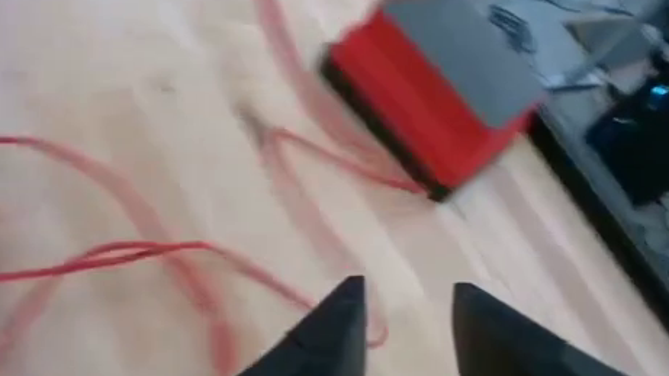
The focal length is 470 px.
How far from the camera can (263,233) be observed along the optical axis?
0.204 m

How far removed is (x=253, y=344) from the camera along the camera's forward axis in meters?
0.175

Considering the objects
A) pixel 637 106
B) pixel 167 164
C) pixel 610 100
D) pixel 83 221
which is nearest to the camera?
pixel 83 221

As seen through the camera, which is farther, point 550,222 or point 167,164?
point 550,222

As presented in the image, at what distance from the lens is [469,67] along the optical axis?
25.9cm

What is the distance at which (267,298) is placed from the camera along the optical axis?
18.8cm

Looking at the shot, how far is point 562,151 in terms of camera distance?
34.1 cm

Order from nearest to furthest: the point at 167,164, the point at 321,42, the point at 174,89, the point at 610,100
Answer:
1. the point at 167,164
2. the point at 174,89
3. the point at 321,42
4. the point at 610,100

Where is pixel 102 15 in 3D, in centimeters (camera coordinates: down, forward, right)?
(-8.0, 23.1, -10.7)

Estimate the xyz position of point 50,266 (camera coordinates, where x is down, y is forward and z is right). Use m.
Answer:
(0.026, 0.160, -0.094)

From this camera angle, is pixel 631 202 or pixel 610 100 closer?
pixel 631 202

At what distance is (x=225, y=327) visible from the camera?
17.4 centimetres

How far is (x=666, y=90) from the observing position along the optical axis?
1.942 meters

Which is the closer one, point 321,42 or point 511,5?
point 321,42

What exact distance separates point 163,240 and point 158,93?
0.075m

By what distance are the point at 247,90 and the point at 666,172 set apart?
7.625 feet

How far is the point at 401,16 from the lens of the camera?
25.4 centimetres

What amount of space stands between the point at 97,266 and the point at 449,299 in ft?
0.516

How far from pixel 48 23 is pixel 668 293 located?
0.393 meters

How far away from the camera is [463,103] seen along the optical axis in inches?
9.39

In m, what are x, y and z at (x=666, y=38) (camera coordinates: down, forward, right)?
(-0.676, 2.037, 1.500)

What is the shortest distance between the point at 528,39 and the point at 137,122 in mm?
2680

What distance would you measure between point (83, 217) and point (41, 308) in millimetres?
35
